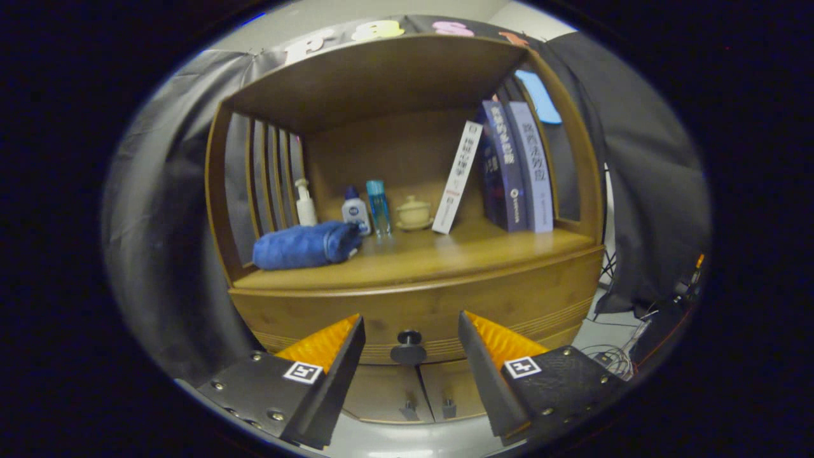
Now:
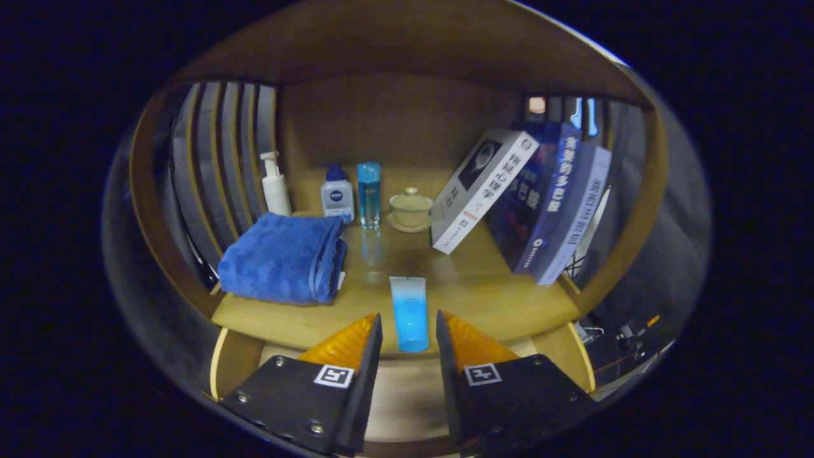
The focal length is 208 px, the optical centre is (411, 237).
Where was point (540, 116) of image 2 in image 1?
hidden
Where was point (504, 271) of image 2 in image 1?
[501, 232]
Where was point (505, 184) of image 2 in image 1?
[470, 161]
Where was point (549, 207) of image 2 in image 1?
[506, 160]
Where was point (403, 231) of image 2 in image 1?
[410, 229]
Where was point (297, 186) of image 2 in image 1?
[324, 214]
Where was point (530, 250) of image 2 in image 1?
[511, 202]
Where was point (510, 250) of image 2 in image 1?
[502, 217]
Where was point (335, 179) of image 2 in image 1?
[351, 197]
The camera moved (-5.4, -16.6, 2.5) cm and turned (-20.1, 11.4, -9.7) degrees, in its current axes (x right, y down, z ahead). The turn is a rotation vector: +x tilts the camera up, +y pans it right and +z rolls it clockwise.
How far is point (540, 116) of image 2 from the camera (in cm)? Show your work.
Same point in image 1: hidden, so can't triangulate
Depth ≈ 30.3 cm
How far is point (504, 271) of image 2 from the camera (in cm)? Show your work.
Same point in image 1: (501, 232)
Lens distortion: too large to triangulate
Depth ≈ 29.6 cm
